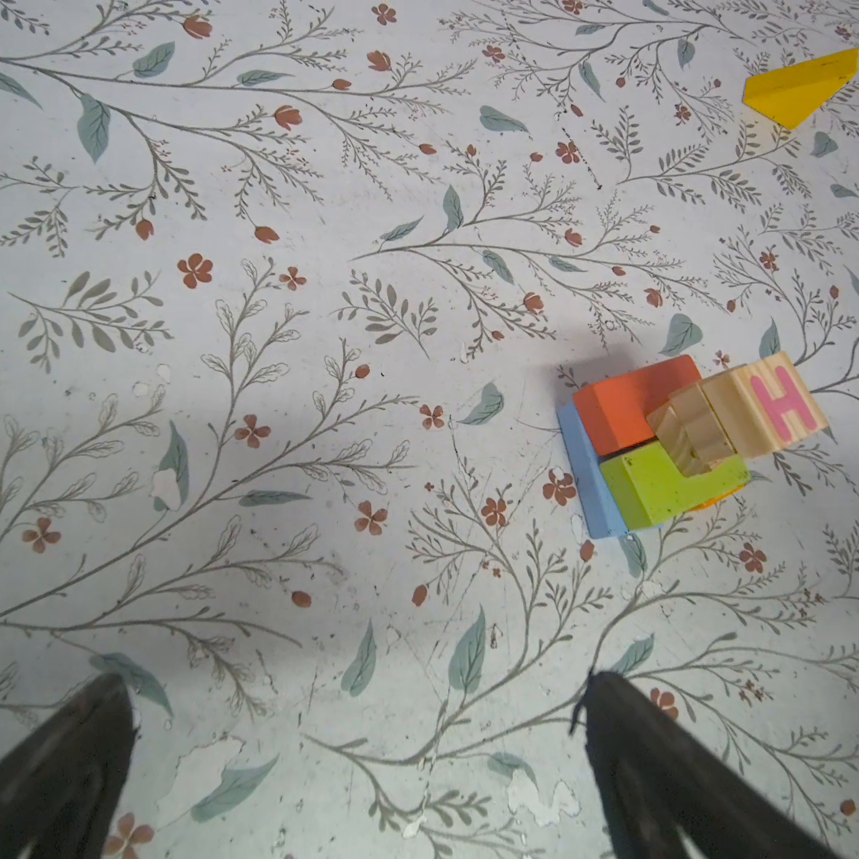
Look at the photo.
Where, right or left, would the red block at (615, 404) be in a left-right mirrored copy of the picture?
Left.
Which side edge, left or right, could the lime-green block at (654, 493) reach with the shorter sideways trip?
Right.
